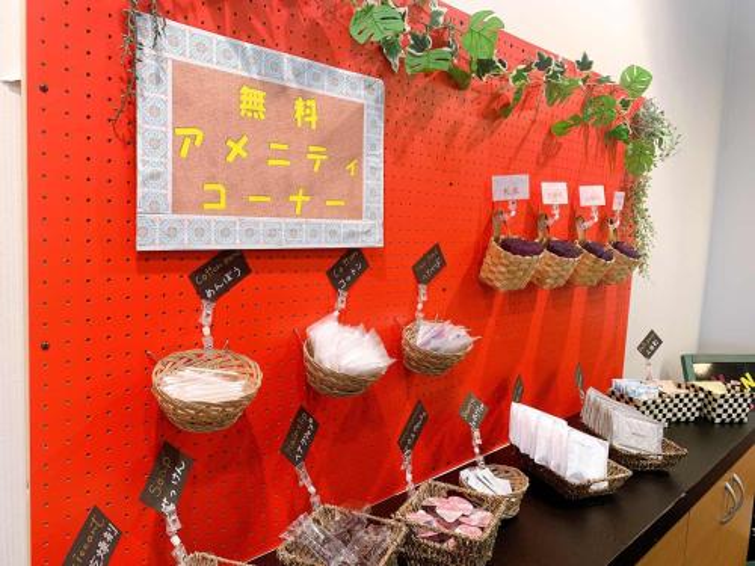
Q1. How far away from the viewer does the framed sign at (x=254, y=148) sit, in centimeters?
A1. ~130.4 centimeters.

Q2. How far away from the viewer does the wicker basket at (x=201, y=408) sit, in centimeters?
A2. ~116.5 centimeters.

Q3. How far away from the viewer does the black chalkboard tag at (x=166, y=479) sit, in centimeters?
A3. ~127.8 centimeters.

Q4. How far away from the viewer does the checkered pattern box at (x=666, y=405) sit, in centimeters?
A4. ~224.2 centimeters.

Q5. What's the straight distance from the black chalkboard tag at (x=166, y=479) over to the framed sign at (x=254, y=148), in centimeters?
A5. ~51.4 centimeters.

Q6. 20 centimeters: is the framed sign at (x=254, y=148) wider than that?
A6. Yes.

